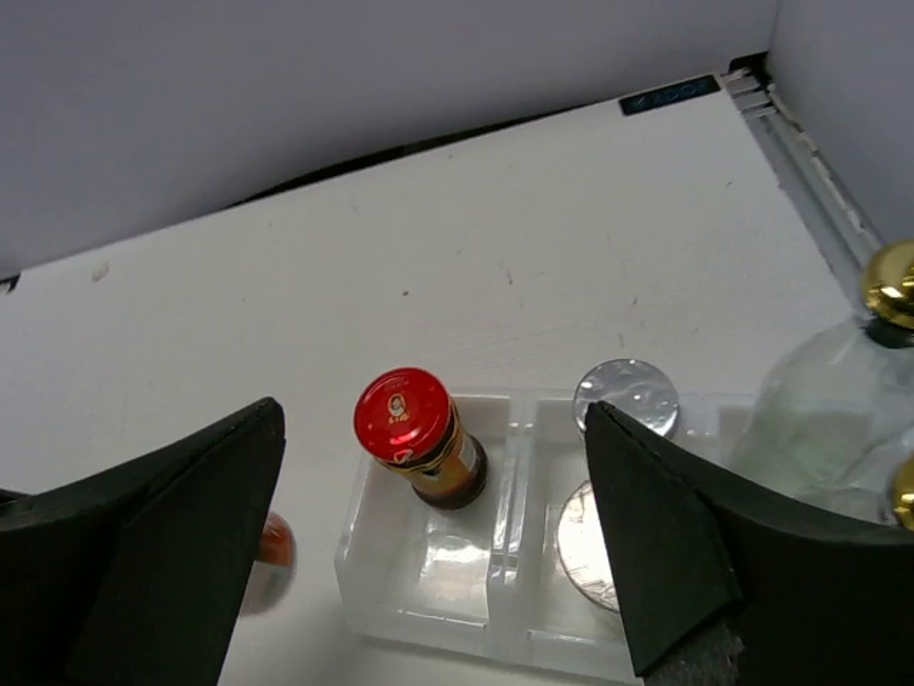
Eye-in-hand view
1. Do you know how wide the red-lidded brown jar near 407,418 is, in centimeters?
about 5.8 centimeters
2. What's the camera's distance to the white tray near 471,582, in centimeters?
about 43.1 centimeters
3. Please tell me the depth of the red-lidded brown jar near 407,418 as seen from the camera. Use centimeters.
about 36.1 centimeters
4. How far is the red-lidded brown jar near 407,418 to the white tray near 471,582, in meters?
about 0.159 meters
